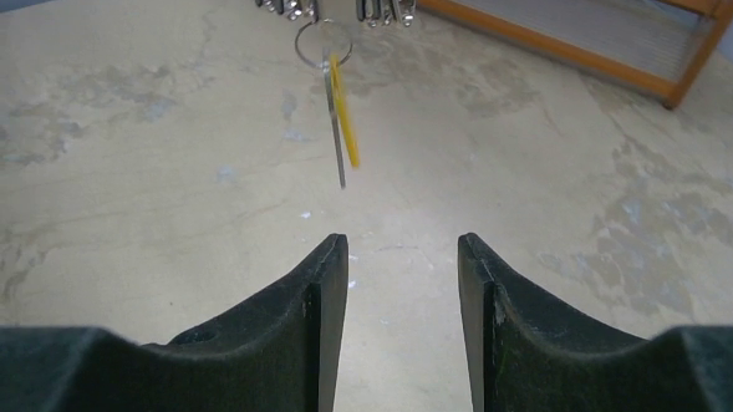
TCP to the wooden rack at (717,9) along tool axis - 31 cm
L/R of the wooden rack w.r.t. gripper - right
